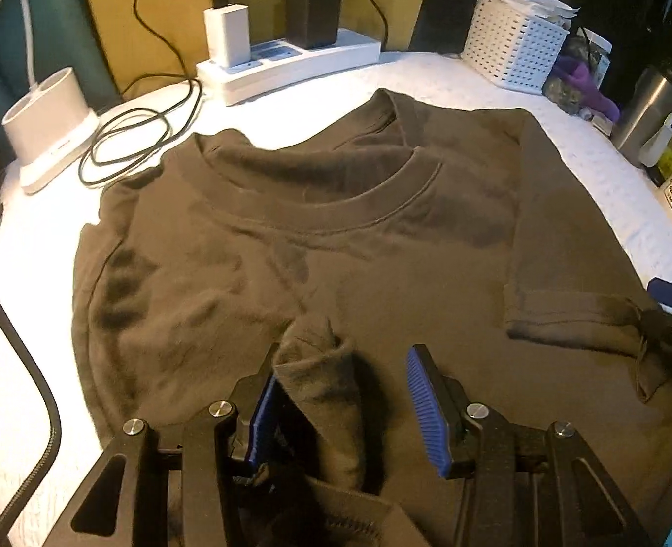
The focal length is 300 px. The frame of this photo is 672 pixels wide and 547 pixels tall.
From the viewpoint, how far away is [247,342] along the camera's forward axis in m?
0.125

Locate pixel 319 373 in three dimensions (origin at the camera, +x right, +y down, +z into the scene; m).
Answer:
(-0.006, 0.033, 0.096)

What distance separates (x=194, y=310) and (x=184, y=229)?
0.049 m

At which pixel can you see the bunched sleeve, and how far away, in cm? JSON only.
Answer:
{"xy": [324, 368], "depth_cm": 9.7}

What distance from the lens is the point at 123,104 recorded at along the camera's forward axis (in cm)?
22.5

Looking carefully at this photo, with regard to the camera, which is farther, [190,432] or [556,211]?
[556,211]

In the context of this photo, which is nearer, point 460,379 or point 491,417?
point 491,417

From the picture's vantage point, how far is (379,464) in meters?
0.105

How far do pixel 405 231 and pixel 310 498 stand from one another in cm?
13.5

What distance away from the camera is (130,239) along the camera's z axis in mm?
143

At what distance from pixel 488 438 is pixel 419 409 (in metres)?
0.034

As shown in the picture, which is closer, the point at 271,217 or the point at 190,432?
the point at 190,432

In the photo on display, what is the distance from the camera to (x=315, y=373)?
96mm

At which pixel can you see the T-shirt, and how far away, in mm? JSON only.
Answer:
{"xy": [332, 245], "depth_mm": 153}

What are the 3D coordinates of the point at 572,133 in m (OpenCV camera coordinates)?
(0.284, -0.172, 0.256)

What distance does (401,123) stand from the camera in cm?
19.9

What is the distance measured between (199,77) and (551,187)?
32.4 cm

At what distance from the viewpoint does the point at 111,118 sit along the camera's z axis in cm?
20.9

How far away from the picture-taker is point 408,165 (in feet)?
0.527
